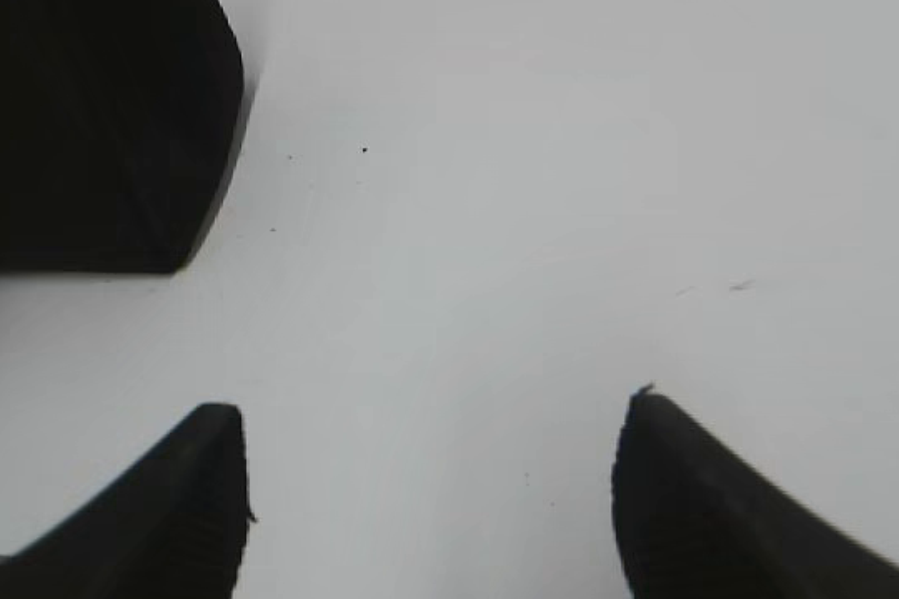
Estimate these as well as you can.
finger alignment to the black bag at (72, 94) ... Left: 5.6 inches; up: 0.4 inches.
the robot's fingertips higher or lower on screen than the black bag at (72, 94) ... Lower.
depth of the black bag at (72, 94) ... 13.2 inches.
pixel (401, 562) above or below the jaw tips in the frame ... Below.
